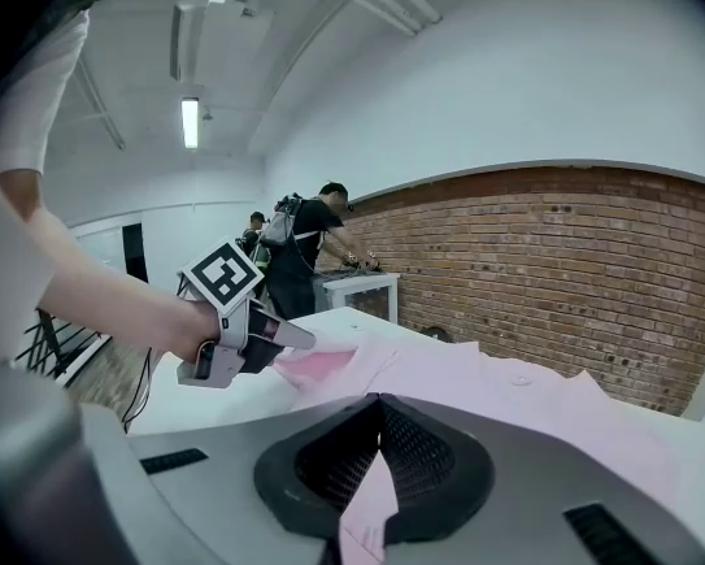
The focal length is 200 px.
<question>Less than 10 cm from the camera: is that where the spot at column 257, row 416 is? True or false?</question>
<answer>False.</answer>
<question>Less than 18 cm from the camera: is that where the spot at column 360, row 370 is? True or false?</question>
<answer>False.</answer>
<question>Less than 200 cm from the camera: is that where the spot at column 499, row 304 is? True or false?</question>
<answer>True.</answer>
